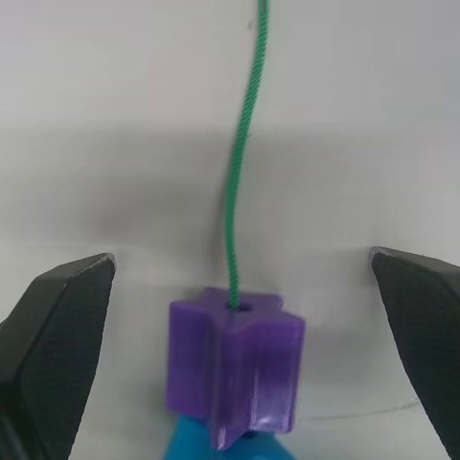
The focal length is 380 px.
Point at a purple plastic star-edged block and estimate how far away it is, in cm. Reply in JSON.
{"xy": [234, 359], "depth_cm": 8.1}
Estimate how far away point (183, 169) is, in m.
0.104
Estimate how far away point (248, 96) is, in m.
0.097
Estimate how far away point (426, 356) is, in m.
0.077
